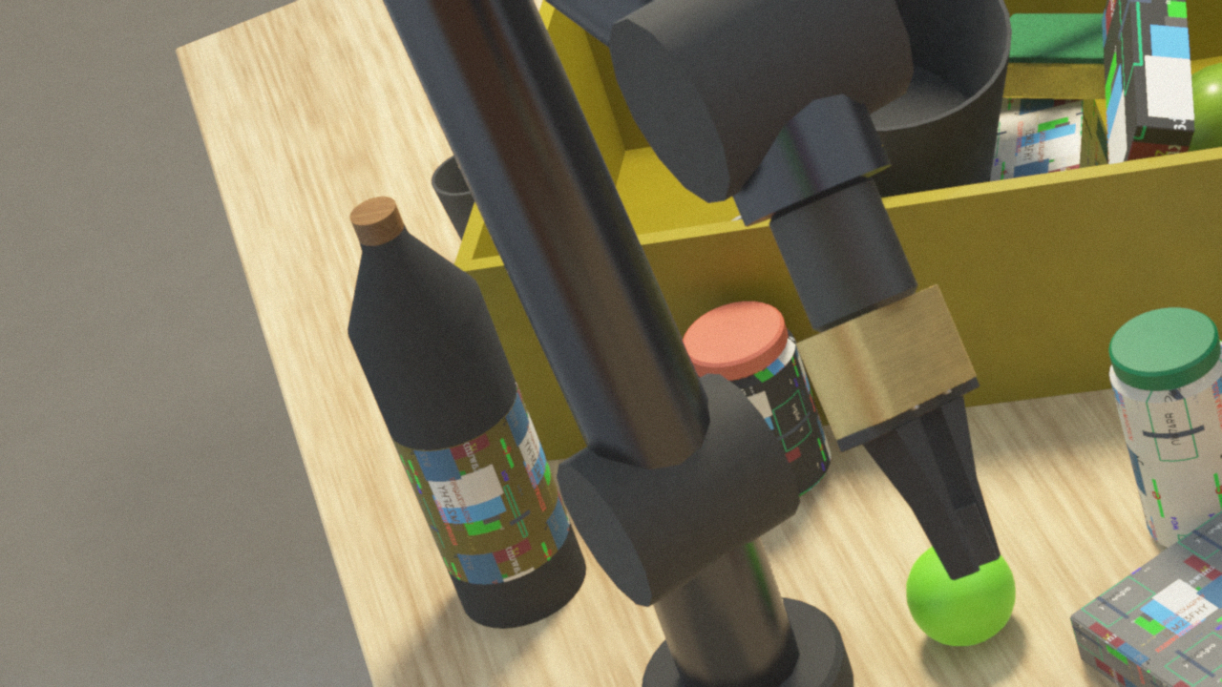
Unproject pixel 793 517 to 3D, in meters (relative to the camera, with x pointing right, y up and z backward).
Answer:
(0.121, -0.115, -2.001)

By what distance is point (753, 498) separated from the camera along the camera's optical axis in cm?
173.5

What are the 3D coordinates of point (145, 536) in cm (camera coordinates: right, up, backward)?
(-50.6, -21.0, -328.3)

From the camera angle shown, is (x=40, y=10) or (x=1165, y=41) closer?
(x=1165, y=41)

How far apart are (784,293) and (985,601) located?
29.0 centimetres

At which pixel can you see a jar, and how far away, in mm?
(1171, 416), 1790 mm

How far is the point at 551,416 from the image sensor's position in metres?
2.105

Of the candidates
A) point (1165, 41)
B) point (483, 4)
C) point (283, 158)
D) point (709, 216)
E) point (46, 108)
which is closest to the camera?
point (483, 4)

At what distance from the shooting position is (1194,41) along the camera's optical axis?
2.286 meters

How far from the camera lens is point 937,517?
1397mm

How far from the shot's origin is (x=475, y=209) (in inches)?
82.58

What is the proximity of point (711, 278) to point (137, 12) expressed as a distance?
8.134 feet

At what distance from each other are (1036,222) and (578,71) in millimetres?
514

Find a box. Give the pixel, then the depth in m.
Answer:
[1147,79], 1.940 m

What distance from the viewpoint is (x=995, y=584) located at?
1.819 metres

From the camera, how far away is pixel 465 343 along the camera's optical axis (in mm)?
1875

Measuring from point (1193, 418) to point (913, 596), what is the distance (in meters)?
0.200

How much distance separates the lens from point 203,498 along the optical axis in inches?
130.29

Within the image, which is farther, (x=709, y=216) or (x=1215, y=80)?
(x=709, y=216)
